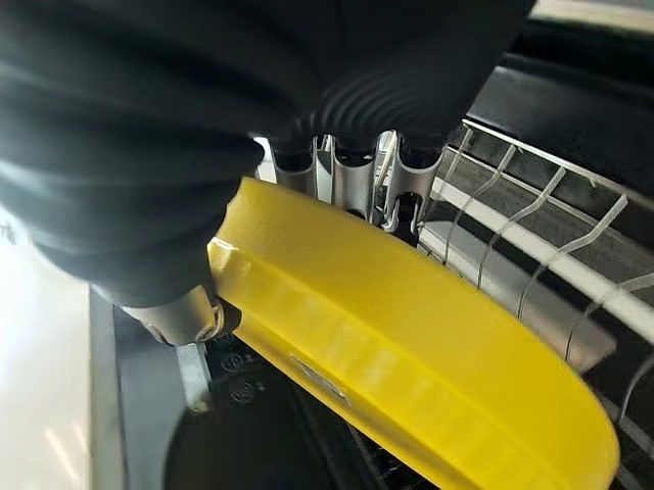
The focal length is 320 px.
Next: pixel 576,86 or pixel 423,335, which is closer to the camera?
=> pixel 423,335
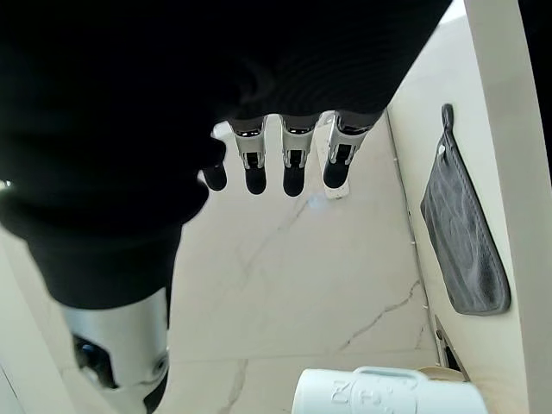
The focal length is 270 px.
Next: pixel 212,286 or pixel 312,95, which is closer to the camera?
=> pixel 312,95
